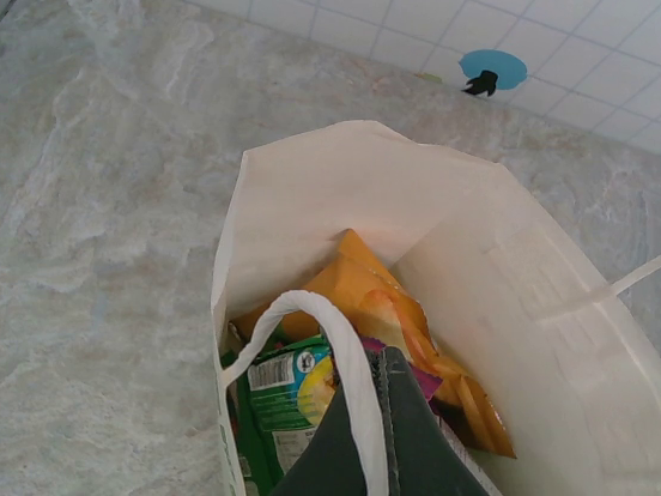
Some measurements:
Which is it in the photo: is the green packet at pixel column 277, row 382 to the left or to the right of the orange-yellow packet at pixel column 378, row 298? Left.
When the orange-yellow packet at pixel column 378, row 298 is moved to the green packet at pixel column 277, row 382, is the motion up or down in the image? Down.
